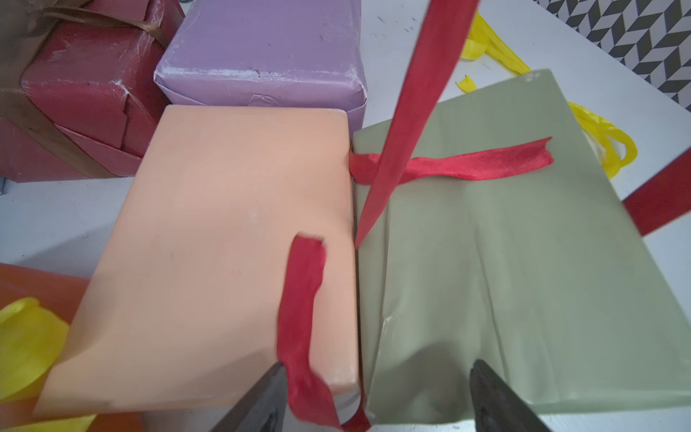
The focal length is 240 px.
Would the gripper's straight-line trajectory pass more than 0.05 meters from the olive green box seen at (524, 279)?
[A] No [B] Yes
B
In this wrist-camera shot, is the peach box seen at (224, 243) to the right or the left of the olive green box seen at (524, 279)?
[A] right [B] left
B
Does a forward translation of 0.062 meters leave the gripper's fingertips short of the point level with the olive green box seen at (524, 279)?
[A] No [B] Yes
A
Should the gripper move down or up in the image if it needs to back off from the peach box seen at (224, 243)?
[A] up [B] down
B
